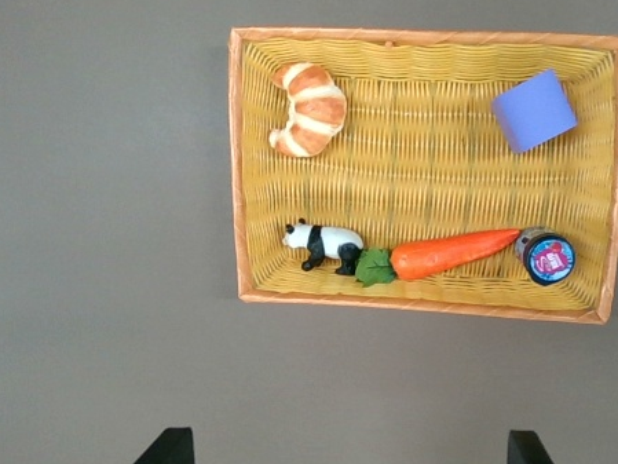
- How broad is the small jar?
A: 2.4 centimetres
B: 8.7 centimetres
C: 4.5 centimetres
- C
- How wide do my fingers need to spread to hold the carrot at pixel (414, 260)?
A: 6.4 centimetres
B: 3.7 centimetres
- B
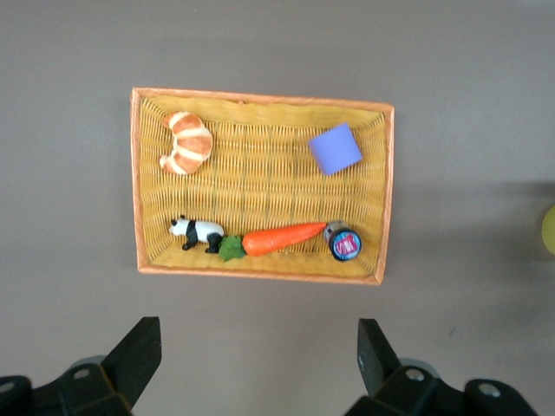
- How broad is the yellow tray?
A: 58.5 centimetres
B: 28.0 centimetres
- B
